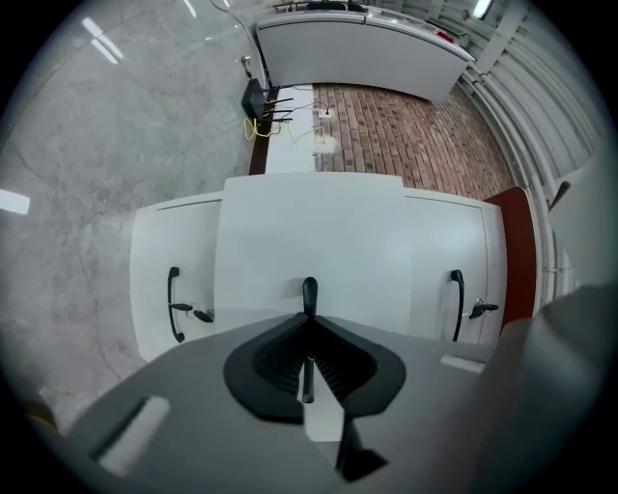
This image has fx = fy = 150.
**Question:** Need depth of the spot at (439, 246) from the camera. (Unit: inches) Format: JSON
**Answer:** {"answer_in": 5.8}

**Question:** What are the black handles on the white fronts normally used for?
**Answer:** They are normally gripped to pull something open.

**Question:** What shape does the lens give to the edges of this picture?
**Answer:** Rounded, with dark corners

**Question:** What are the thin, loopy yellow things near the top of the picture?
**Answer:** Cables

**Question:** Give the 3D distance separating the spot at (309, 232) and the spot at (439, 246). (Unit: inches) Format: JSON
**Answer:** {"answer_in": 6.6}

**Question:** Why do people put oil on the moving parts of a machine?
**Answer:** Oil reduces friction and wear so the parts move smoothly.

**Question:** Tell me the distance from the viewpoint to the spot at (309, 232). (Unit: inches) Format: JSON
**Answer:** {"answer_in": 5.3}

